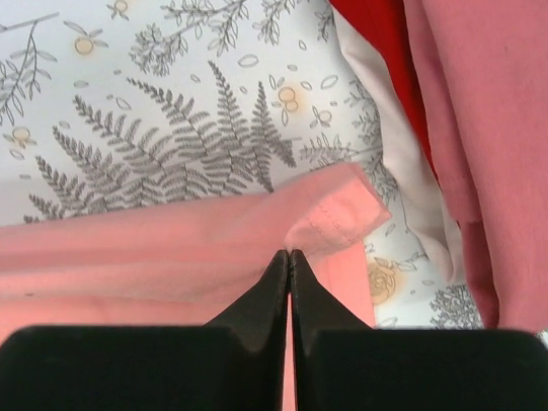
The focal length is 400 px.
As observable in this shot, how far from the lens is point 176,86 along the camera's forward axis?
0.212 metres

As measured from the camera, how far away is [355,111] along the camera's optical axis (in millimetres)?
221

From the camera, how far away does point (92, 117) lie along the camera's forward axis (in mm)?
211

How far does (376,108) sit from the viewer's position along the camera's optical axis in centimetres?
22.2

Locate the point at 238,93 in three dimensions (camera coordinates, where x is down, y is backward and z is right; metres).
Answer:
(-0.060, -0.215, -0.019)

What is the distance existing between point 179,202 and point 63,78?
0.086 meters

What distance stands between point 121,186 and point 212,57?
3.33 inches

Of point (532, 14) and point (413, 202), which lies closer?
point (532, 14)

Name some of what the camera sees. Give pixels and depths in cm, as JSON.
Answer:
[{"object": "red shirt", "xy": [370, 2], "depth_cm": 16.5}]

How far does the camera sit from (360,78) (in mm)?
202

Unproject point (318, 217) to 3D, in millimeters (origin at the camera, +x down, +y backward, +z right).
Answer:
(5, -156, 18)

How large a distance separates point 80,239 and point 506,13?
0.218m

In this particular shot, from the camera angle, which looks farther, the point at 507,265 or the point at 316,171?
the point at 316,171

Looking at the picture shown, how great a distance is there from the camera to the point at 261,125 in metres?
0.219

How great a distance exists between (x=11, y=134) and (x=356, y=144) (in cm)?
18.2

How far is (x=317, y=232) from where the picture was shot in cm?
15.6

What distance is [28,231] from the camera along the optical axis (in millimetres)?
215

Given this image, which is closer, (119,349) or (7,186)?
(119,349)
